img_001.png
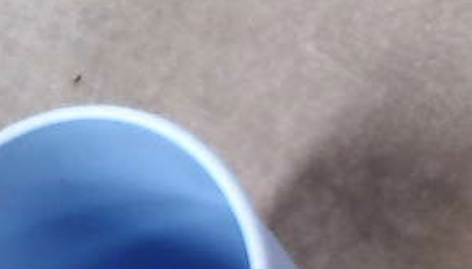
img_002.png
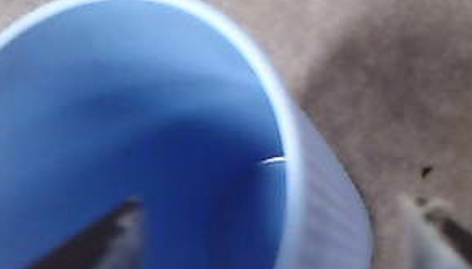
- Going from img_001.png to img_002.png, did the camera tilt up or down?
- down
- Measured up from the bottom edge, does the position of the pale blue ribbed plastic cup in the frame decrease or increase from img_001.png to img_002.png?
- increase
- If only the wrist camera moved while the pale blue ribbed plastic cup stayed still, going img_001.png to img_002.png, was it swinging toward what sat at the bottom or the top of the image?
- the bottom
